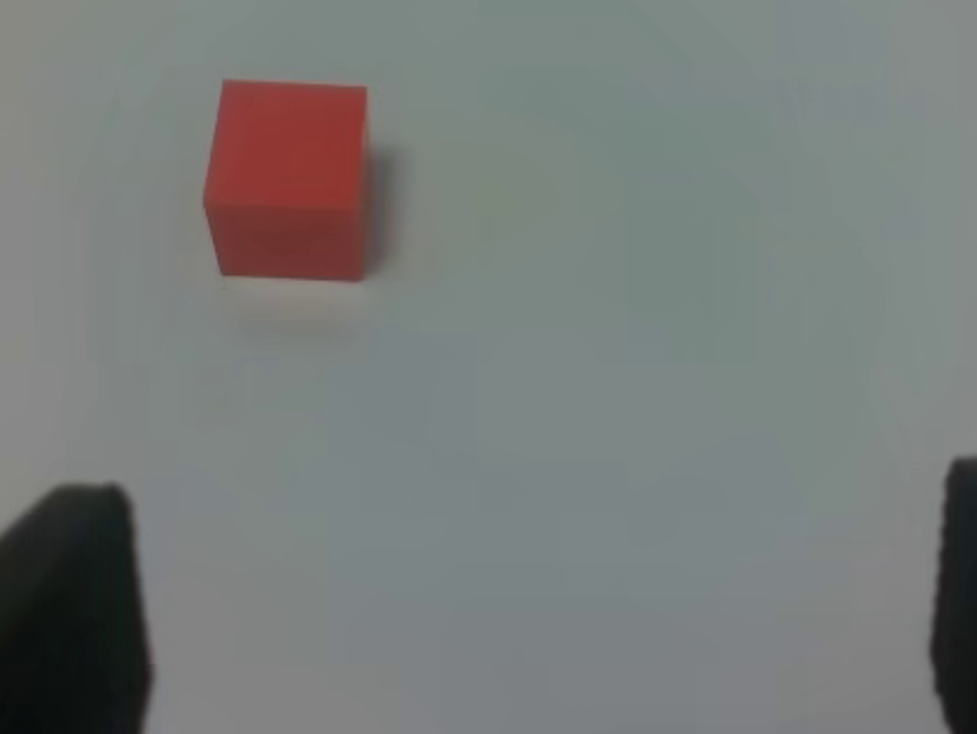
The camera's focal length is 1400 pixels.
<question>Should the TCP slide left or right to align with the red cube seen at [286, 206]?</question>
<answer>left</answer>
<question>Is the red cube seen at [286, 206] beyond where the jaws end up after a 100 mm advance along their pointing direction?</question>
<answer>Yep</answer>
